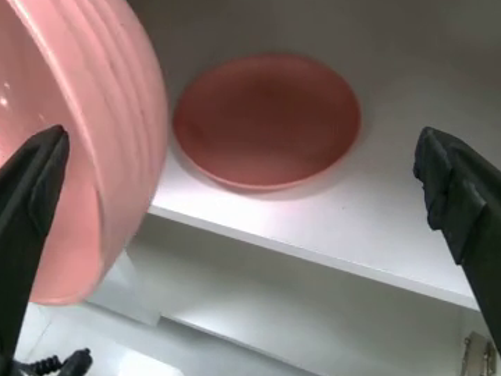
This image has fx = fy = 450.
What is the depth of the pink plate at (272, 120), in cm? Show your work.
Real size ≈ 15.1 cm
Edges: (177, 142), (358, 102)
Size in pixels = √((358 − 177)² + (142 − 102)²) = 185 px
Distance from the camera = focal length × real size / size in pixels = 450 × 15.1 / 185 = 36.7 cm
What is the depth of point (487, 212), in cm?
9.1
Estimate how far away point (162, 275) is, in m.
0.610
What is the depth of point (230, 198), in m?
0.347
